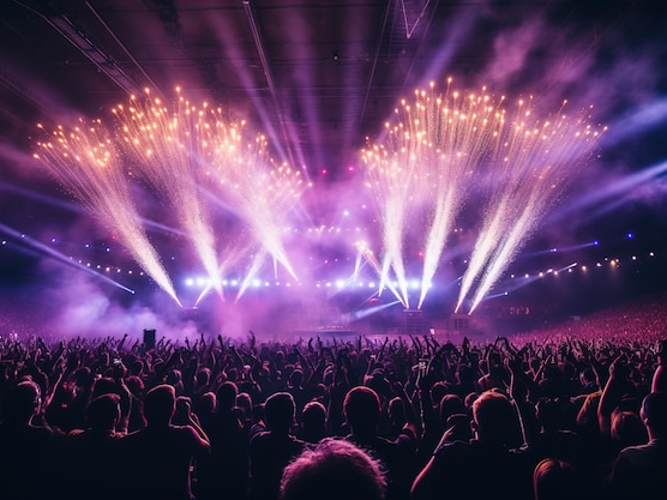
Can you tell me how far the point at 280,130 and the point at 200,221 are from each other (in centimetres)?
911

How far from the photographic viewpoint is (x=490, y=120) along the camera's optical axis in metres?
16.8

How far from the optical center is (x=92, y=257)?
2213 cm

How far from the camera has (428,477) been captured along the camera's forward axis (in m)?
2.20

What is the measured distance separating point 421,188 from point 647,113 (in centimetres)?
985

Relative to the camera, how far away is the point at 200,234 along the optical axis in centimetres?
2448

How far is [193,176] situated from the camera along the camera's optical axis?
20.4 metres

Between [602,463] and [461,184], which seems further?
[461,184]

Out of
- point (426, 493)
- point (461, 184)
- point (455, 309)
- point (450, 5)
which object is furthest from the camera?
point (455, 309)

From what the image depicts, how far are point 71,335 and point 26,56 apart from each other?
47.3 ft

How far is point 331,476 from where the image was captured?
1.17 meters

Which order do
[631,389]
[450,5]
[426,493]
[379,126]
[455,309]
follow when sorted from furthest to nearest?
[455,309] > [379,126] > [450,5] > [631,389] > [426,493]

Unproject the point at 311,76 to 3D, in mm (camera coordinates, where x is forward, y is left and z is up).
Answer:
(13774, 770, 5963)

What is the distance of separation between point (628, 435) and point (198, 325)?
24.7 meters

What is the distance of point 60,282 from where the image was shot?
21.3 meters

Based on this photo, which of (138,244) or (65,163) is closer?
(65,163)

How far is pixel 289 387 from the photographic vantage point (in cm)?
613

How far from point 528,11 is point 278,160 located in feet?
43.6

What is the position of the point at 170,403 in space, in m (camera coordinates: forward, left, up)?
(2.72, 1.11, -1.05)

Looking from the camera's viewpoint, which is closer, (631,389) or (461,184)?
(631,389)

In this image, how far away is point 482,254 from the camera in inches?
987

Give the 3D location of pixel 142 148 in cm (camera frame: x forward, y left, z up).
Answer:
(1770, 853, 454)

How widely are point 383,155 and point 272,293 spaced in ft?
41.4
